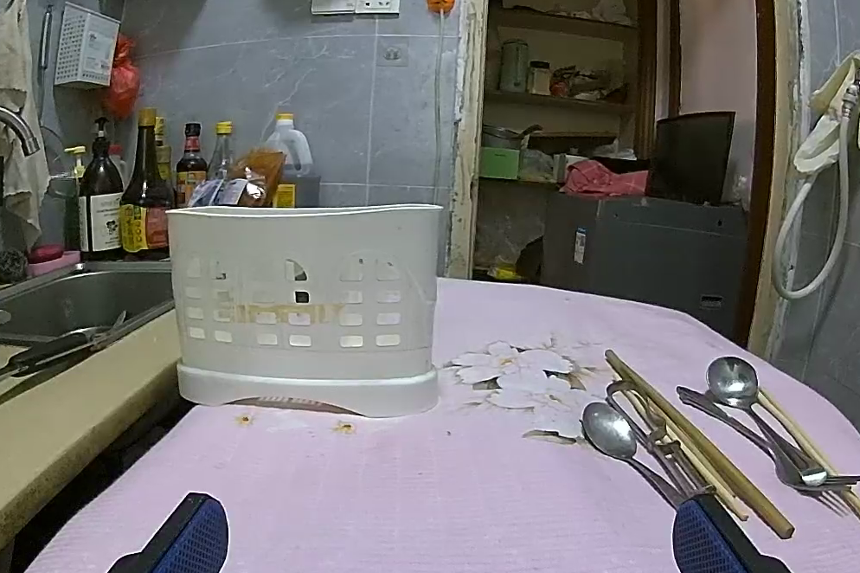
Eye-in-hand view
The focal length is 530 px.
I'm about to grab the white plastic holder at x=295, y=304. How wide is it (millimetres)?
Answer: 120
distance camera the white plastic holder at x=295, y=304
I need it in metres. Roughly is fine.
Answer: 0.31
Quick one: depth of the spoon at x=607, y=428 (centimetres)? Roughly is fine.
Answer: 31
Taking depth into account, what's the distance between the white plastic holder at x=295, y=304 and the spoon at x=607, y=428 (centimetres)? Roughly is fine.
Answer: 20
